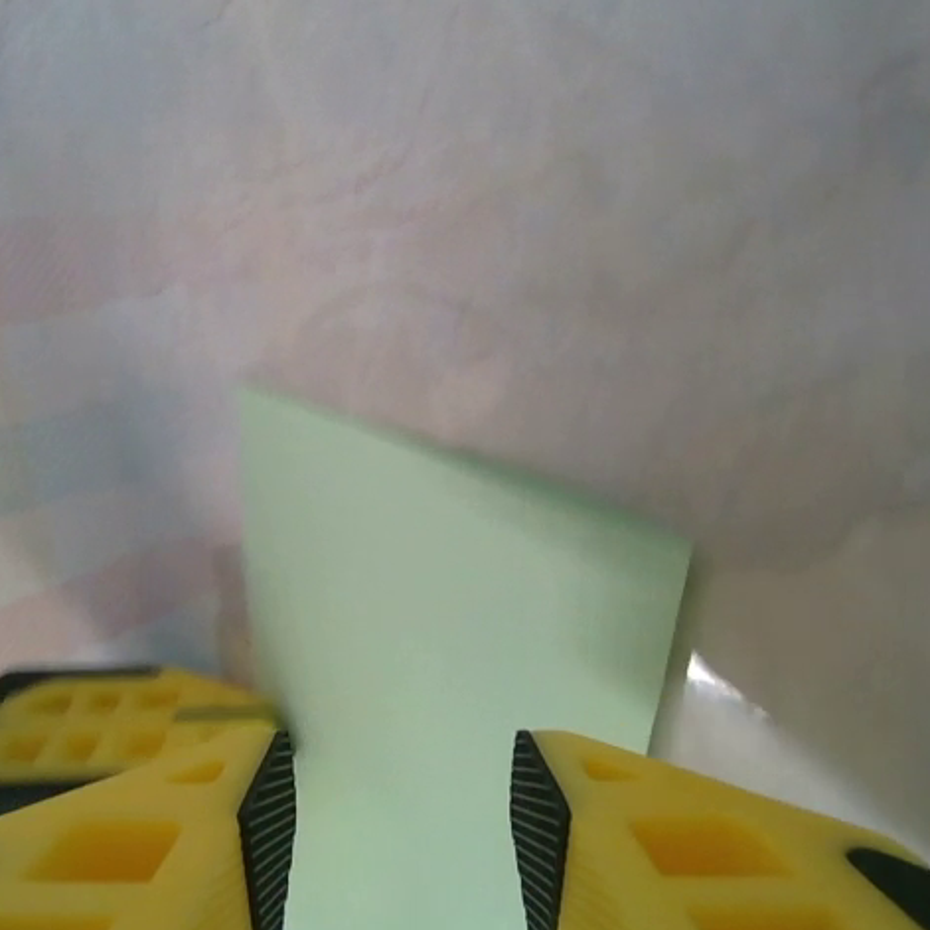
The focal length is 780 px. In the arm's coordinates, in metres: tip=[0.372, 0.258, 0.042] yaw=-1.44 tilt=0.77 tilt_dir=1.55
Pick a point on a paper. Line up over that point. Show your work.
Paper: at (445, 601)
Going straight down, the gripper lands at: (551, 658)
Error right in the picture ≈ -0.020 m
Error up in the picture ≈ 0.003 m
Picture right, in the arm's axes = (cos(yaw), sin(yaw)) = (cos(-1.44), sin(-1.44)) = (0.130, -0.991)
Picture up, in the arm's axes = (-sin(yaw), cos(yaw)) = (0.991, 0.130)
Move = error right × picture right + error up × picture up = -0.020 × (0.130, -0.991) + 0.003 × (0.991, 0.130) = (0.000, 0.020) m
New position = tip + move = (0.372, 0.258) + (0.000, 0.020) = (0.372, 0.278) m
Length of the move = √(0.000² + 0.020²) = 0.02000 m
Already lined up (within 0.02 m)? 0.02000 ≥ 0.02, so no
